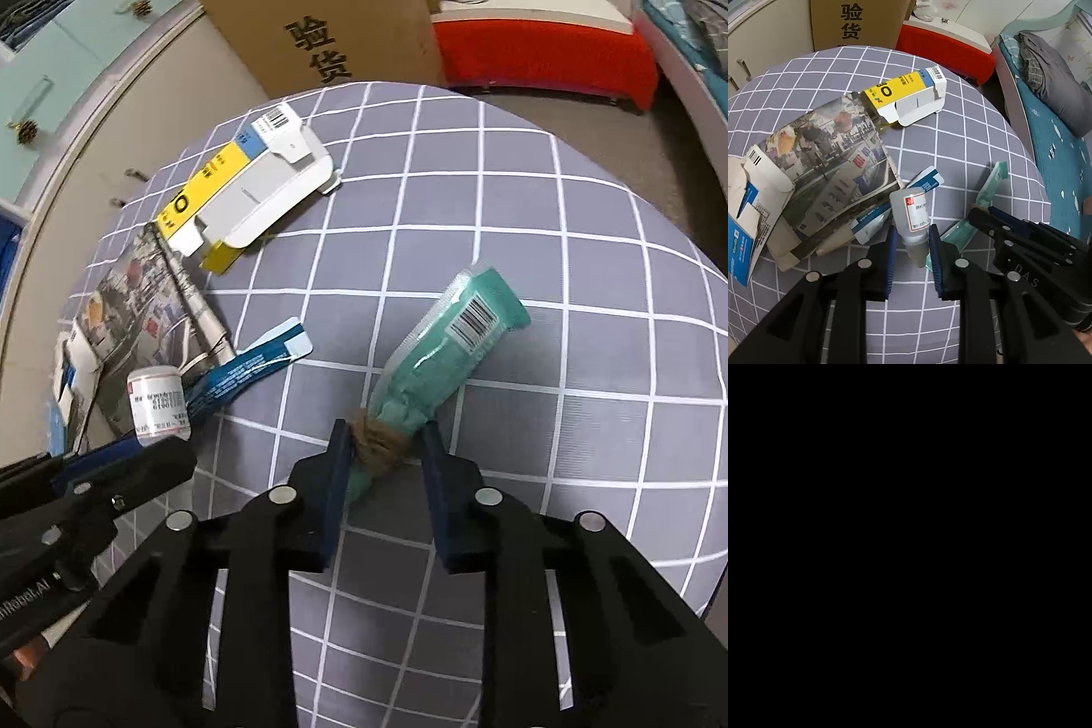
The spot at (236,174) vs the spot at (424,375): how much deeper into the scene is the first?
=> About 2.4 cm.
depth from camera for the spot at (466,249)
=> Looks like 13.6 cm.
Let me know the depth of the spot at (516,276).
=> The camera is 12.6 cm from the spot at (516,276).
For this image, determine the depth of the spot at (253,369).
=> Somewhere near 15.2 cm.
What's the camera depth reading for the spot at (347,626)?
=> Maybe 12.3 cm.
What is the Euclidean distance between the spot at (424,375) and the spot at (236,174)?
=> 13.0 cm
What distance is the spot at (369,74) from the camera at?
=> Estimated at 65.3 cm.
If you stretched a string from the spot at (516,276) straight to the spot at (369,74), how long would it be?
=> 87.8 cm or so.
